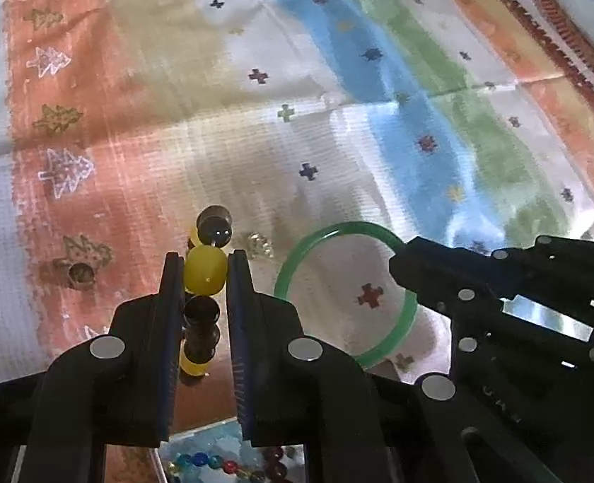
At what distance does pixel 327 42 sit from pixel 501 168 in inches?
9.65

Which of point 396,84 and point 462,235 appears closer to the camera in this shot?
point 462,235

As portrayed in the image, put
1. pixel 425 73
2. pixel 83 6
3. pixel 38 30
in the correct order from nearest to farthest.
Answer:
pixel 38 30 → pixel 83 6 → pixel 425 73

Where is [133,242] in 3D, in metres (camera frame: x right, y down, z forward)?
(-0.116, 0.003, 0.297)

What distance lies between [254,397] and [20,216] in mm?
275

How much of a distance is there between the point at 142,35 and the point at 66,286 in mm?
261

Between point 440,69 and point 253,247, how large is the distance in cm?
35.2

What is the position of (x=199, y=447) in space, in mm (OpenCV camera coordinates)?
(-54, 132, 249)

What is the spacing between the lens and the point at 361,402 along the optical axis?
0.072 meters

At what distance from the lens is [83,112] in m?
0.322

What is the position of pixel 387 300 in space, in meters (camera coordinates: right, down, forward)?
(0.071, 0.047, 0.332)

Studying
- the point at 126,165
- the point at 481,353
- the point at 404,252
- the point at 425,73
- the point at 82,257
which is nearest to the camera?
the point at 481,353

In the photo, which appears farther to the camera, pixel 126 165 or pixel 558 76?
pixel 558 76

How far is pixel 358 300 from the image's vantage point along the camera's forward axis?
332mm

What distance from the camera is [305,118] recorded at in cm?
37.9

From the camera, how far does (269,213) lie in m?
0.342

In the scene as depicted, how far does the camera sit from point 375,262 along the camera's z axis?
344mm

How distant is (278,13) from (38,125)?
0.962 ft

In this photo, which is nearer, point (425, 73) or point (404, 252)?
point (404, 252)

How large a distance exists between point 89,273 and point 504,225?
39.2 cm

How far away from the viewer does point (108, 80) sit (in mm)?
338

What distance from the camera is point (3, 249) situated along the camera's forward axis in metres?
0.254

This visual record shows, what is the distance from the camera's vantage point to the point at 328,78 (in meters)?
0.420
